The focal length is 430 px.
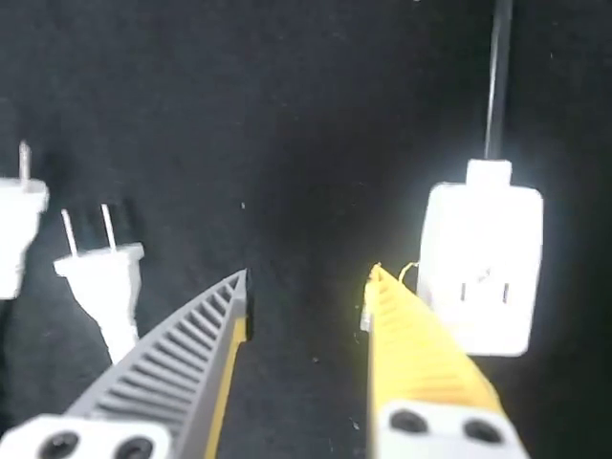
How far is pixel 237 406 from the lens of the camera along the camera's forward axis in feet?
0.500

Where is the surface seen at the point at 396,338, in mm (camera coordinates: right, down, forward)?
(23, 26, 99)

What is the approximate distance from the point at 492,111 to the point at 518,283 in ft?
0.174

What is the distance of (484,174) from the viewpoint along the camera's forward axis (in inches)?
4.94

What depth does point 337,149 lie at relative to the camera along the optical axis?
5.47 inches

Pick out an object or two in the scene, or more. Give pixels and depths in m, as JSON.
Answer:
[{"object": "white two-prong plug", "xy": [100, 275], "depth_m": 0.135}, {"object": "white outlet socket", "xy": [482, 268], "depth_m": 0.123}, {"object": "prong", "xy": [25, 163], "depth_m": 0.135}]

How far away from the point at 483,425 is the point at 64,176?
0.450 ft

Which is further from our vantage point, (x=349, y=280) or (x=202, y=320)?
(x=349, y=280)

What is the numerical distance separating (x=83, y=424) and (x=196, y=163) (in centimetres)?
8.7

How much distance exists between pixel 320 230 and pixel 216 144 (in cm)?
4.4

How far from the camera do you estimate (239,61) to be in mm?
137

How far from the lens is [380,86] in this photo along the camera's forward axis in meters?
0.136

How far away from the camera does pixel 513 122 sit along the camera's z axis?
0.136 meters

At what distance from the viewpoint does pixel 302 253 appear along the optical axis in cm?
14.4

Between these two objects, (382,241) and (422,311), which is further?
(382,241)

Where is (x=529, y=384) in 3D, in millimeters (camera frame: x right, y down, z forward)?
(78, 54, 146)

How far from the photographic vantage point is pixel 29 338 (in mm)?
151
